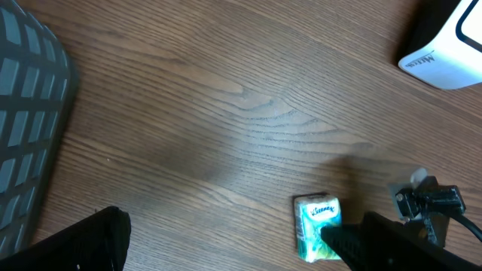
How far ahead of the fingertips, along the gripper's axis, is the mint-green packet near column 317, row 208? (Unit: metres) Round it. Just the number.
0.15
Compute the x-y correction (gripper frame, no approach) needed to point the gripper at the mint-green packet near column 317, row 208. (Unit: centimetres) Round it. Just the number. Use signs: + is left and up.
(-9, -13)
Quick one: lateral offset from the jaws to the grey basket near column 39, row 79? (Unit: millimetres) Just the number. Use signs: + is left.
154
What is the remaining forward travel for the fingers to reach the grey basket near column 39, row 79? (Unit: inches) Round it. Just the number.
4
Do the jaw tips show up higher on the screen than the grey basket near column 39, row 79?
no
